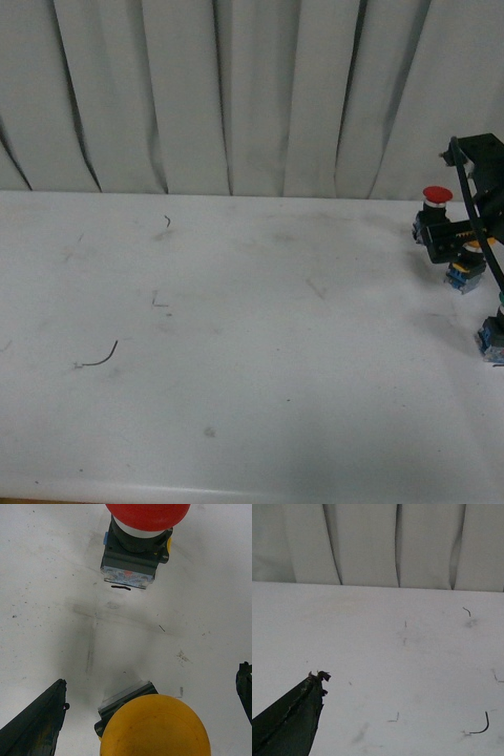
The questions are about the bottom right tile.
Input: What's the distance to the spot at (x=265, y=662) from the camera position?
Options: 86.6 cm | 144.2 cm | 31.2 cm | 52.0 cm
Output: 52.0 cm
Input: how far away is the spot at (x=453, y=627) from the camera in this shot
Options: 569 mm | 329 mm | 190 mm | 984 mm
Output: 569 mm
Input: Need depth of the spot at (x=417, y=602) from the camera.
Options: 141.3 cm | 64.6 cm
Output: 64.6 cm
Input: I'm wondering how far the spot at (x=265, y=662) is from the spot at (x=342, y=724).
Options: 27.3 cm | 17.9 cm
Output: 17.9 cm
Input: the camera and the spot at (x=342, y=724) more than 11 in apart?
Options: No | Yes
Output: Yes
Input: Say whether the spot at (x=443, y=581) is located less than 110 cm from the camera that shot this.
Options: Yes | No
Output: Yes
